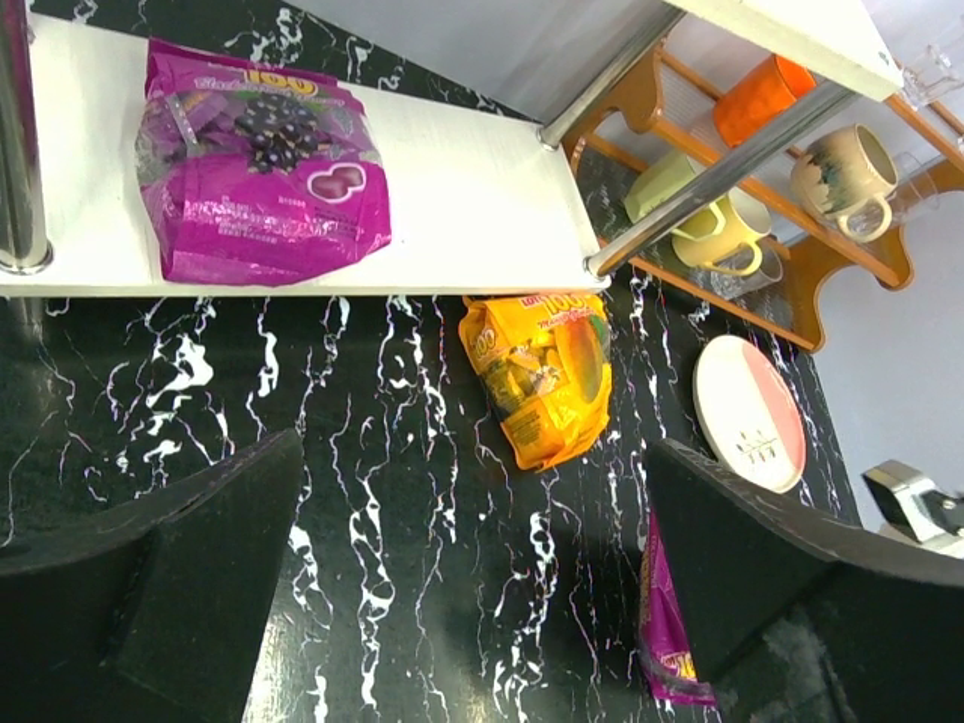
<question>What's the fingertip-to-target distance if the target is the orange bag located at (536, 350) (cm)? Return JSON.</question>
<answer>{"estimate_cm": 35.9}</answer>
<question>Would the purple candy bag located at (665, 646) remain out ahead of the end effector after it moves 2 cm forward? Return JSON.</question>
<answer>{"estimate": true}</answer>
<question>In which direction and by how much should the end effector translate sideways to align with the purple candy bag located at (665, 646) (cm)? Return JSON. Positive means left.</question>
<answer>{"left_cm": -14.2}</answer>
